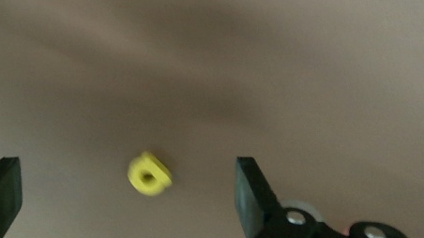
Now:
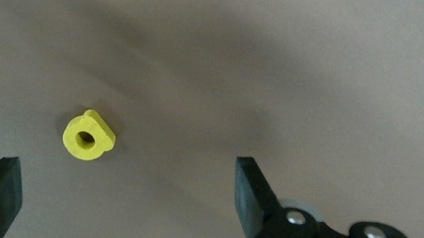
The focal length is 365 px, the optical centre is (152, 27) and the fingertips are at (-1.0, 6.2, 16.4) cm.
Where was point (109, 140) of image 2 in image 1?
[165, 176]
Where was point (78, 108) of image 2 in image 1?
[137, 153]
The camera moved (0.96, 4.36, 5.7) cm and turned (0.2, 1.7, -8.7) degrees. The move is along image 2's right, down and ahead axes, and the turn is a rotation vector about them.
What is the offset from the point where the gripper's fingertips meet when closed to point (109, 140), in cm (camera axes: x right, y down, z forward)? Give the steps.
Match in image 1: (165, 176)
Lens distortion: small
Without the rotation = (165, 176) rotated by (-0.2, -1.7, 8.7) degrees = (131, 177)
Parallax in y = 177 - 140 = 37 px
Pixels from centre = 177 - 27 = 150 px
Depth = (focal length × move down - pixels from centre × move ahead) / parallax = (365 × 4.36 - 150 × 5.7) / 37 = (1591.4 - 855) / 37 = 736.4 / 37 = 19.9 cm
Right of the camera = (x - centre x) × depth / focal length = (109 - 152) × 19.9 / 365 = -2.3 cm
Down from the camera = (y - centre y) × depth / focal length = (140 - 27) × 19.9 / 365 = 6.2 cm
From the fingertips = (right, down, depth) - fingertips = (-2.3, 6.2, 19.9) - (-1.0, 6.2, 16.4) = (-1.3, 0.0, 3.5) cm
Is that point where the fingertips would close? no
